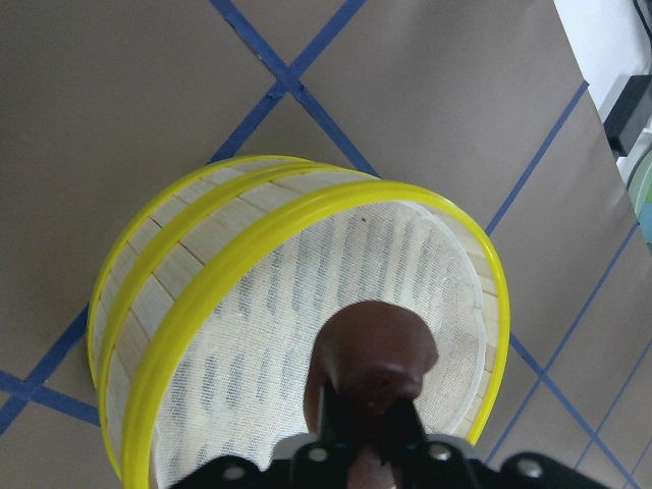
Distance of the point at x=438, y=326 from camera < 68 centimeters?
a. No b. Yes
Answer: b. Yes
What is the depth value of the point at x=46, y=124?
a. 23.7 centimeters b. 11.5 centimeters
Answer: a. 23.7 centimeters
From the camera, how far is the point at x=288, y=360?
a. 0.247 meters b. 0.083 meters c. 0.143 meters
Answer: a. 0.247 meters
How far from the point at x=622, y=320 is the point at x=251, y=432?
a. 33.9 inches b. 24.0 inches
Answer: b. 24.0 inches
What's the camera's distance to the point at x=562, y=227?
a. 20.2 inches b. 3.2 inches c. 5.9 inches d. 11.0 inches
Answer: a. 20.2 inches
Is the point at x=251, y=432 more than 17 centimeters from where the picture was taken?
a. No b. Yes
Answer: b. Yes
